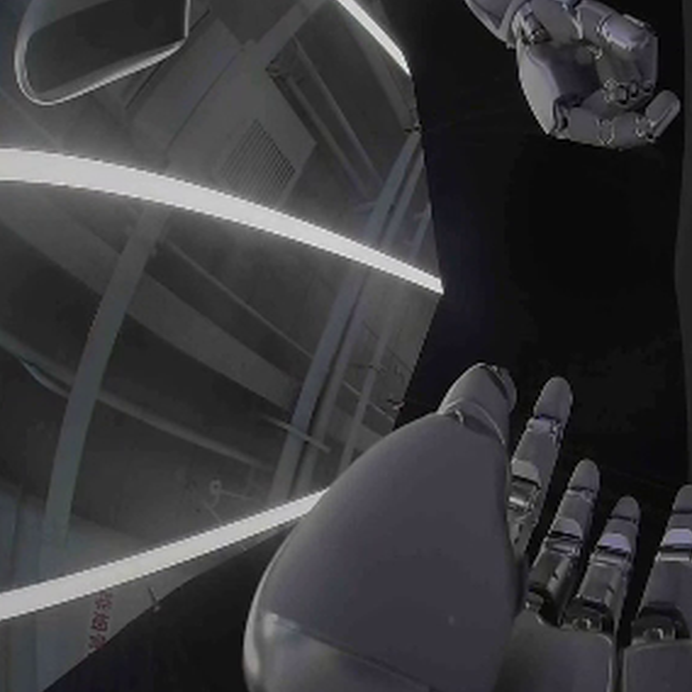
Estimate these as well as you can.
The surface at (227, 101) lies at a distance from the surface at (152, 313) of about 4.1 ft.
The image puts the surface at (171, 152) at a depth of 6.6 ft.
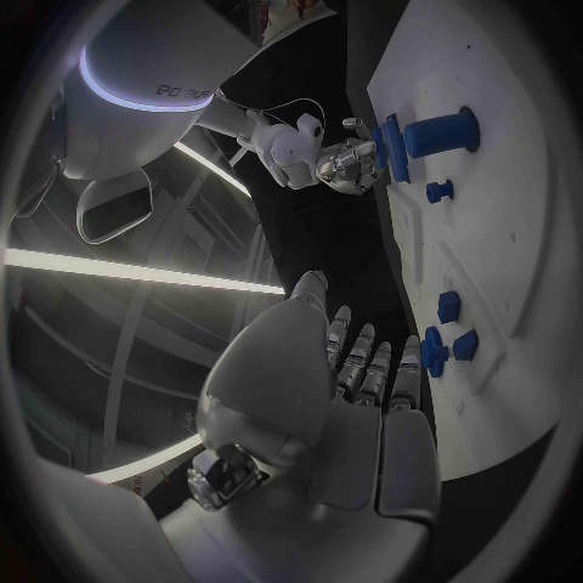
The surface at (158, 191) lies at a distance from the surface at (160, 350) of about 6.1 ft.
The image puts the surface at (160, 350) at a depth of 5.8 ft.
